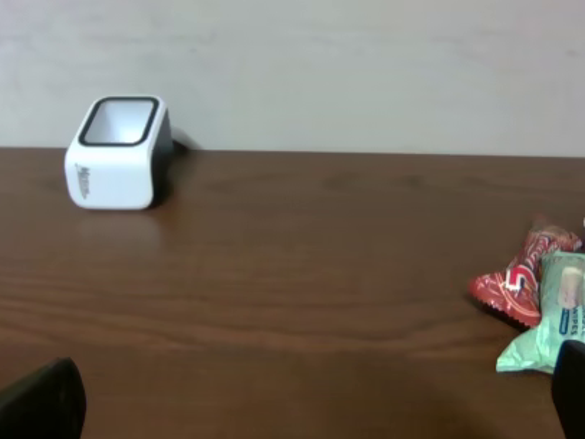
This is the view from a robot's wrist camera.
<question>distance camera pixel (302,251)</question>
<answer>Around 42.1 cm</answer>
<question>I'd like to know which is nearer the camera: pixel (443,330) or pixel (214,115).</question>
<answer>Pixel (443,330)</answer>
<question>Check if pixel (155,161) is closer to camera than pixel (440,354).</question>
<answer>No</answer>
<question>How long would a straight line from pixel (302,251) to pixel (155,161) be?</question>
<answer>Around 18.8 cm</answer>
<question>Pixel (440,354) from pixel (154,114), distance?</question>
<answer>Around 37.4 cm</answer>
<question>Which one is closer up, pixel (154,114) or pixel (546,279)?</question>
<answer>Pixel (546,279)</answer>
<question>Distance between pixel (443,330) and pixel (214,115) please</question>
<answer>Around 40.0 cm</answer>
